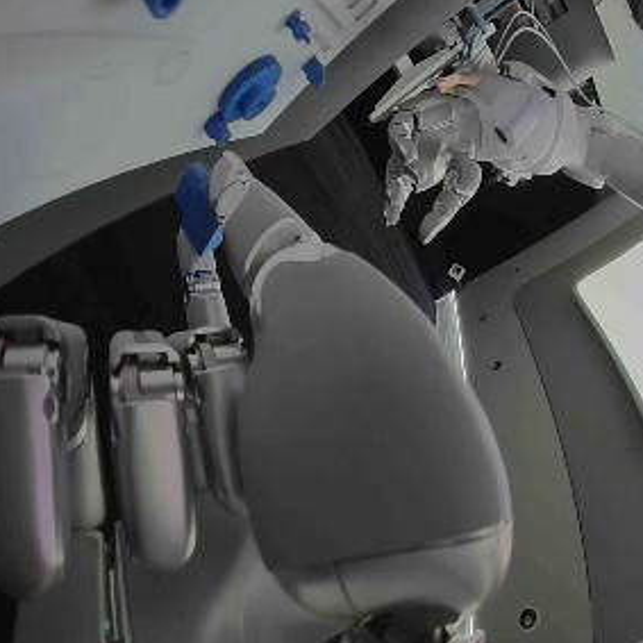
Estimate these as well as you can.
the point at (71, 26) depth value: 2.2 inches
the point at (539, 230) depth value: 111.0 inches
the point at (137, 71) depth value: 4.5 inches
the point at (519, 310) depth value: 95.2 inches
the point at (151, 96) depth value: 5.6 inches
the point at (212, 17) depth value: 4.5 inches
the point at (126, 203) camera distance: 9.6 inches
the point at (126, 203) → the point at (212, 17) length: 7.5 inches
